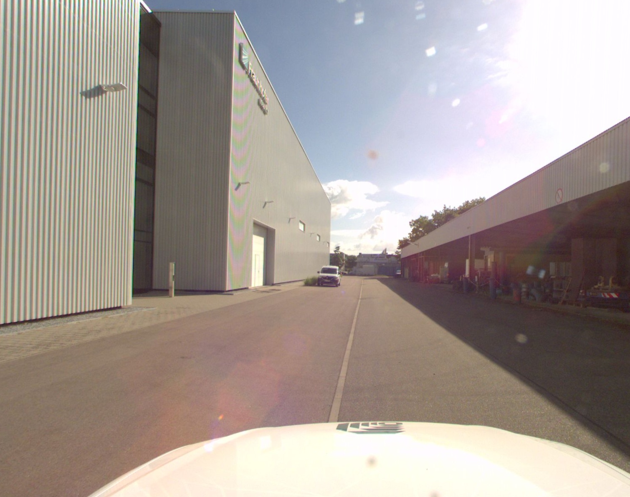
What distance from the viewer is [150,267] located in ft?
71.5

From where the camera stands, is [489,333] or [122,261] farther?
[122,261]

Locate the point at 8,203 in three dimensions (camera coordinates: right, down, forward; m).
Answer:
(-5.96, -0.85, 8.89)

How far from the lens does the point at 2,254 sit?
871 centimetres

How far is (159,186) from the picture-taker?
22150mm

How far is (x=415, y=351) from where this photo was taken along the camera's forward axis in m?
7.25

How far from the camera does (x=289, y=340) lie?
335 inches

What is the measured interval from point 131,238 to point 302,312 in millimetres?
5733

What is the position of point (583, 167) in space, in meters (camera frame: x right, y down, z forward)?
(8.96, -2.66, 12.61)

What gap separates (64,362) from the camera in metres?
6.25

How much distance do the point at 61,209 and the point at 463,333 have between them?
32.1 ft

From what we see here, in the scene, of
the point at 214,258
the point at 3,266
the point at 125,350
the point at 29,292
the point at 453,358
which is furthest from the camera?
the point at 214,258

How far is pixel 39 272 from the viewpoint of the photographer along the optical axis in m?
9.55

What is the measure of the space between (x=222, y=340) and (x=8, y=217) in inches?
191

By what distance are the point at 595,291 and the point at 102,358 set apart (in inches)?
574

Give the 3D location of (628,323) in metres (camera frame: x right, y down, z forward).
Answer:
(8.44, 1.98, 9.84)

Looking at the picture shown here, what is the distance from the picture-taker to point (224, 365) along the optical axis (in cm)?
631

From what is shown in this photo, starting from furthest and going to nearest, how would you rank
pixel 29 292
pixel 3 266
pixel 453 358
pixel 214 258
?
pixel 214 258
pixel 29 292
pixel 3 266
pixel 453 358

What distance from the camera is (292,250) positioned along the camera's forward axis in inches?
1563

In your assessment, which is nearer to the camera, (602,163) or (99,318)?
(99,318)

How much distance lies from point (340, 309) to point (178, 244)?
34.6 feet

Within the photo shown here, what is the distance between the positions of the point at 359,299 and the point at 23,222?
49.6 ft

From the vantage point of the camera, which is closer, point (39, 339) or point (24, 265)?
point (39, 339)
